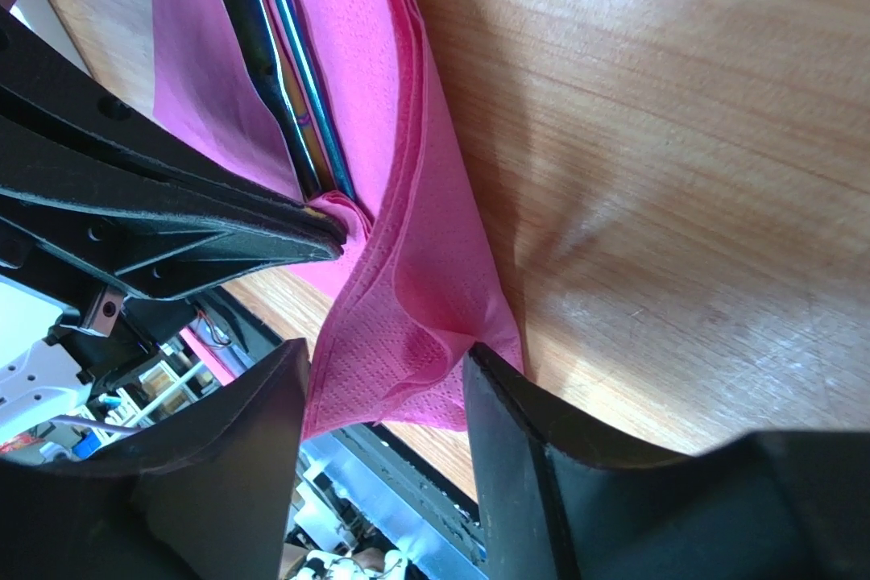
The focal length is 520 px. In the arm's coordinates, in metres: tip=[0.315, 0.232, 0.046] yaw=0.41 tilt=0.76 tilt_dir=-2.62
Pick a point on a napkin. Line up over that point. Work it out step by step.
Napkin: at (411, 283)
Spot straight below the gripper: (382, 347)
Offset right in the picture ≈ 0.002 m
Offset up in the picture ≈ 0.025 m
Picture right, in the arm's axes = (cos(yaw), sin(yaw)) = (cos(0.41), sin(0.41)) = (0.917, 0.399)
Picture up, in the arm's axes = (-sin(yaw), cos(yaw)) = (-0.399, 0.917)
Move = offset right × picture right + offset up × picture up = 0.002 × (0.917, 0.399) + 0.025 × (-0.399, 0.917) = (-0.008, 0.024) m
Target = tip + move = (0.315, 0.232) + (-0.008, 0.024) = (0.307, 0.256) m
Length of the move = √((-0.008)² + 0.024²) = 0.025 m
Lined up before the move (within 0.02 m)? 0.025 ≥ 0.02, so no
